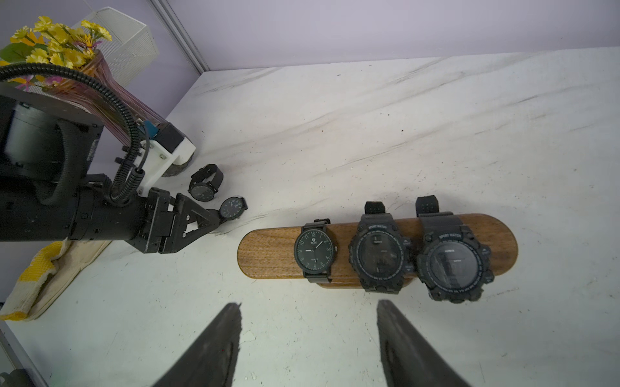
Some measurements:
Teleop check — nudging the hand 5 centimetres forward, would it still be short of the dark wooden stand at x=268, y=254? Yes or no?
yes

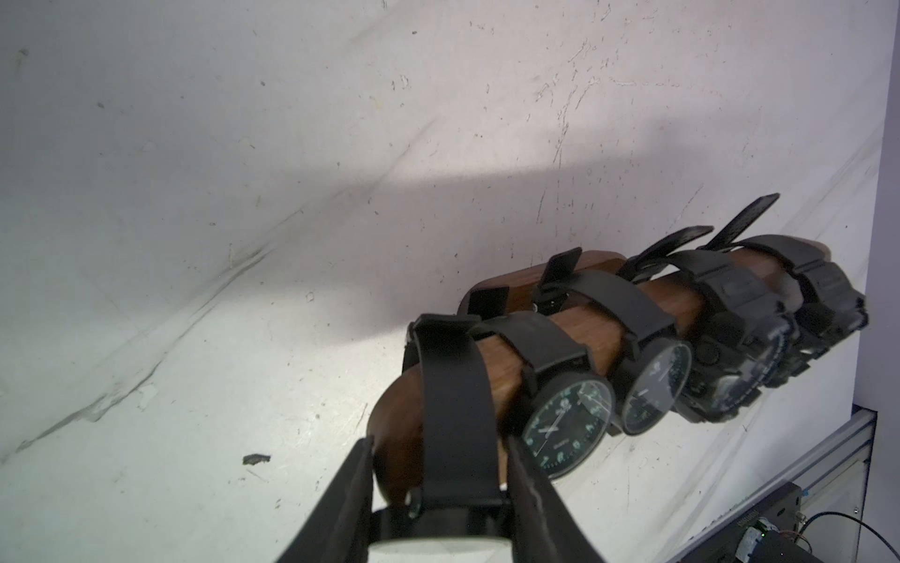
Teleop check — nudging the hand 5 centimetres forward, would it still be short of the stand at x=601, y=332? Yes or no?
no

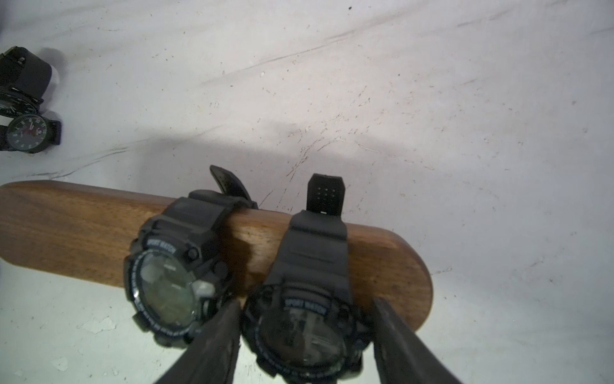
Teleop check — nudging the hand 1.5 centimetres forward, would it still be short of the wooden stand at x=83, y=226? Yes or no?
yes

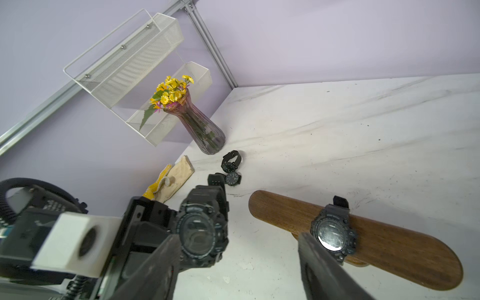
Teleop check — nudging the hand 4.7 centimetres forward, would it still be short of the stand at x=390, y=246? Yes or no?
yes

